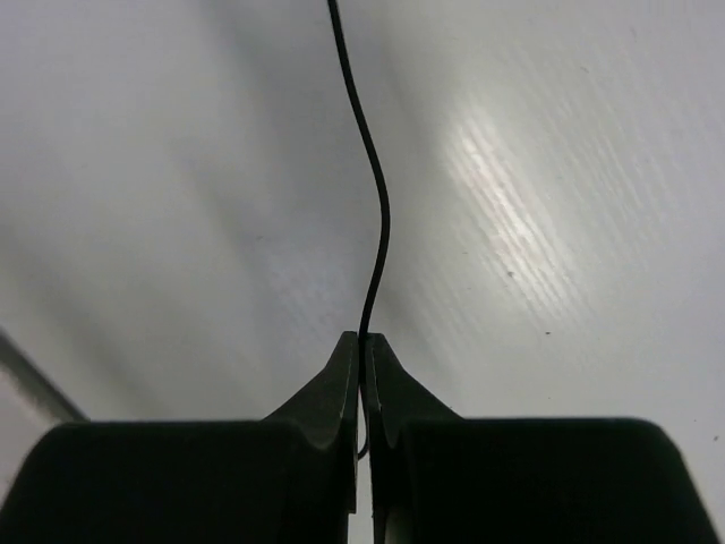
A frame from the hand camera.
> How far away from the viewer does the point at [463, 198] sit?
Close to 163 millimeters.
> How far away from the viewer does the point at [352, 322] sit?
Close to 183 millimeters.
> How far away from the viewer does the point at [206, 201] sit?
Close to 170 millimeters.
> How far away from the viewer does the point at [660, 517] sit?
Close to 30 millimeters.
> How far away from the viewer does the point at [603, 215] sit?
Close to 162 millimeters.
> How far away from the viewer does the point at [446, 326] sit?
Close to 180 millimeters.
